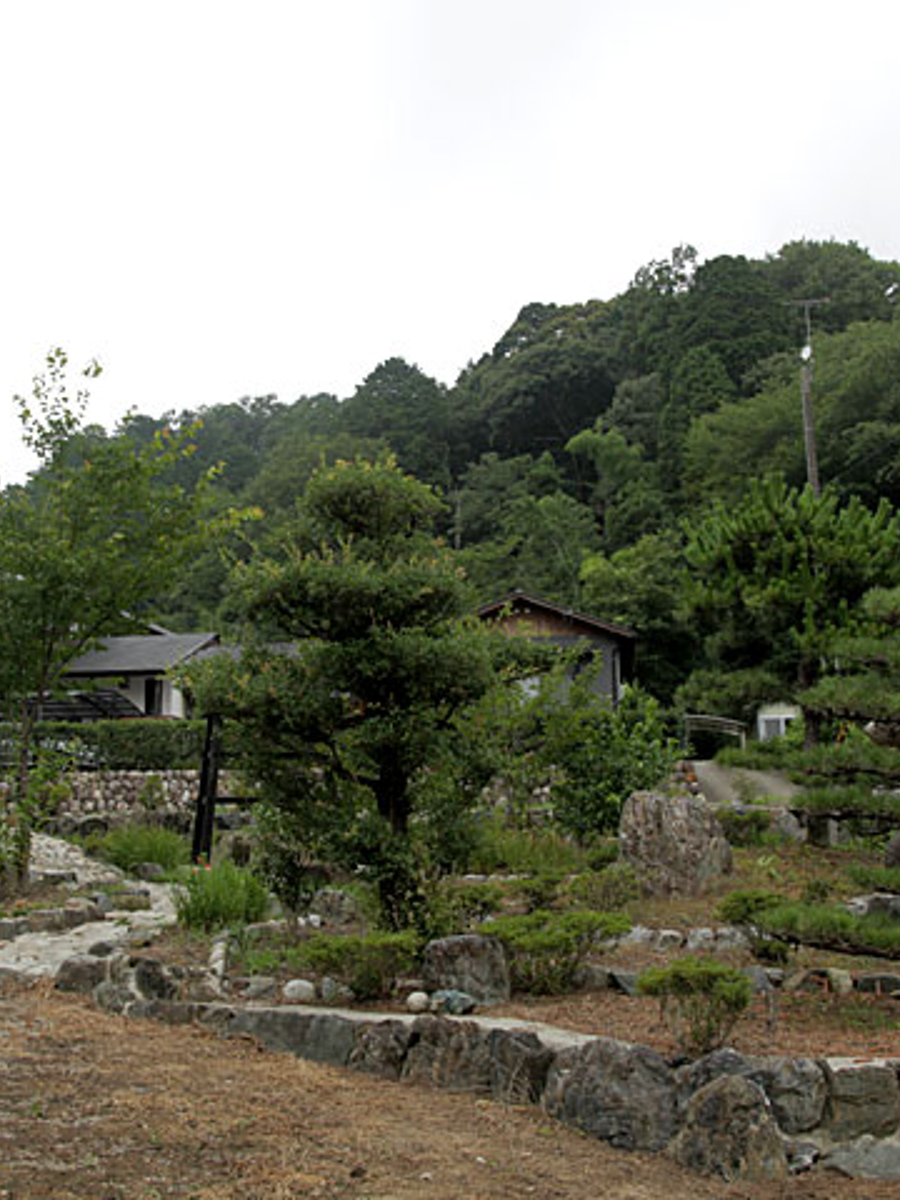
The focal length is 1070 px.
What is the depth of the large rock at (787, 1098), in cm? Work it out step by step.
Endpoints: (750, 1076), (826, 1076)
Physical size ≈ 27.9 cm
Apparent size = 826 − 750 = 76 px
Depth = focal length × physical size ÷ apparent size = 1070 × 27.9 ÷ 76 = 392.8 cm
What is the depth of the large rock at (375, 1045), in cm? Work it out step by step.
Endpoints: (392, 1018), (378, 1076)
Physical size ≈ 27.6 cm
Apparent size = √((392 − 378)² + (1076 − 1018)²) = 60 px
Depth = focal length × physical size ÷ apparent size = 1070 × 27.6 ÷ 60 = 492.2 cm
